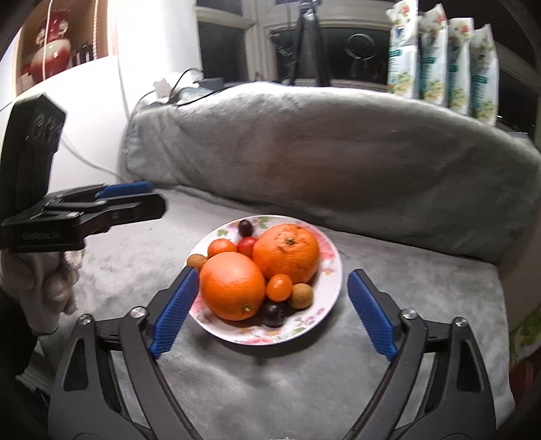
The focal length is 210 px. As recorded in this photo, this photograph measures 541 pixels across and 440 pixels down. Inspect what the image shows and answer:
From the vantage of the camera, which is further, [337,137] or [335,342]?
[337,137]

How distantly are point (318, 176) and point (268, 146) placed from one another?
76 mm

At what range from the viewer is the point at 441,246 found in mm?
221

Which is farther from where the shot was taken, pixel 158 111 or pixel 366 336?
pixel 158 111

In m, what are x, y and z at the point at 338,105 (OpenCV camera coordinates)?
(0.076, -0.122, 0.205)

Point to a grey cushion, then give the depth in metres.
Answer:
(338,152), 0.232 metres

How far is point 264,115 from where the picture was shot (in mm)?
245

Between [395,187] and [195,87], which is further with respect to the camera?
[195,87]

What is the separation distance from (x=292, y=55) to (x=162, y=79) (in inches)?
10.71

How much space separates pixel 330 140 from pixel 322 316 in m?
0.190

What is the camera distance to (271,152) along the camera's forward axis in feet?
0.876

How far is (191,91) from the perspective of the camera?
31.4 cm

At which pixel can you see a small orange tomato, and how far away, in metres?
[279,287], 0.177 metres

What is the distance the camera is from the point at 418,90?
26.6cm

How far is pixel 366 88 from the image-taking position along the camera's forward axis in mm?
741

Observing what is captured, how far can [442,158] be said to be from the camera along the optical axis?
17.4 cm

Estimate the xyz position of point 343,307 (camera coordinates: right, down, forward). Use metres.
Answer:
(0.076, 0.100, 0.197)

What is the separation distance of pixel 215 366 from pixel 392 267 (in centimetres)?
23.3

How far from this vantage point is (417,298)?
18.4cm
